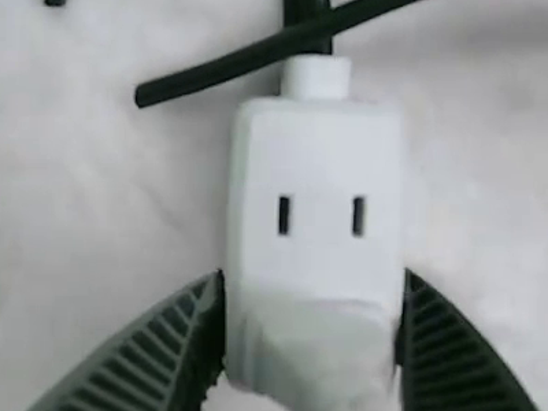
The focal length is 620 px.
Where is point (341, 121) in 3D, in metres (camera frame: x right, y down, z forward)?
(0.011, -0.014, 0.104)

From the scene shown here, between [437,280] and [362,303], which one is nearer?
[362,303]

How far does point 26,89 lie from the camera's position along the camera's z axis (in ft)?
0.402

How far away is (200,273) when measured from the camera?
134 millimetres

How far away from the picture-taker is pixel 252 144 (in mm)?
104

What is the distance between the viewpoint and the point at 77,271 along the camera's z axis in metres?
0.135

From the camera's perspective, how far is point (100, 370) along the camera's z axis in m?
0.096

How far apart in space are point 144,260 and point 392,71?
65 mm

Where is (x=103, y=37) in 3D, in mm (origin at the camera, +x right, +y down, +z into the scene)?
(-33, -33, 119)

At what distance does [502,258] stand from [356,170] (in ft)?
0.148

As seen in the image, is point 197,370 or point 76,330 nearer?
point 197,370

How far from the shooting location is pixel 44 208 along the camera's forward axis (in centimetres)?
13.0

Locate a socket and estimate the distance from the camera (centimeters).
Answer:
(318,184), 10.4 centimeters

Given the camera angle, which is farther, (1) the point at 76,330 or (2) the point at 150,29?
(1) the point at 76,330

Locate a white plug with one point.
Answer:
[311, 362]

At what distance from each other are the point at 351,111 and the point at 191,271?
53mm

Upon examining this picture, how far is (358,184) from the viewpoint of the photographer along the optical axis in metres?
0.104

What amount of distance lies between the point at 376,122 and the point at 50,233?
0.074 m

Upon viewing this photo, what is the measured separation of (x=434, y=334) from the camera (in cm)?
10.6
